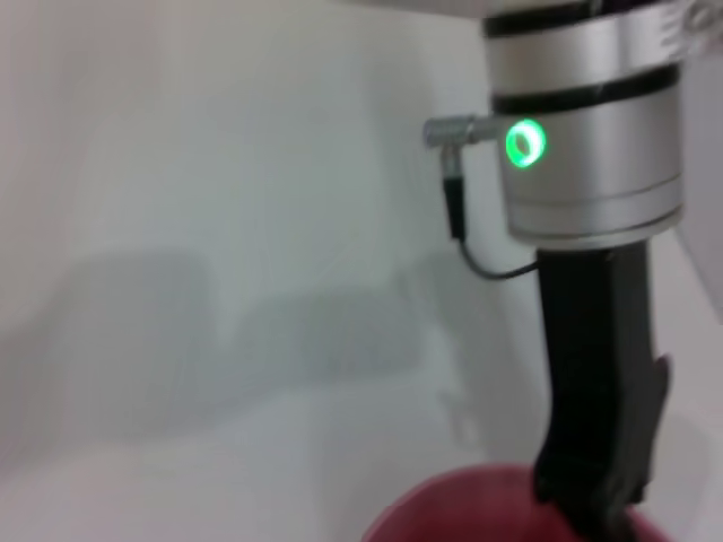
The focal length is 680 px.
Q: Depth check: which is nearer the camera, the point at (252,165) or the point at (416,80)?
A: point at (252,165)
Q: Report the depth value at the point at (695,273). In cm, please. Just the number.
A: 53.9
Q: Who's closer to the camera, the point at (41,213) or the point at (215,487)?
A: point at (215,487)
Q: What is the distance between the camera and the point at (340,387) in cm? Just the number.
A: 39.4
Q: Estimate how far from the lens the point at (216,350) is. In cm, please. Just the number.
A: 38.7
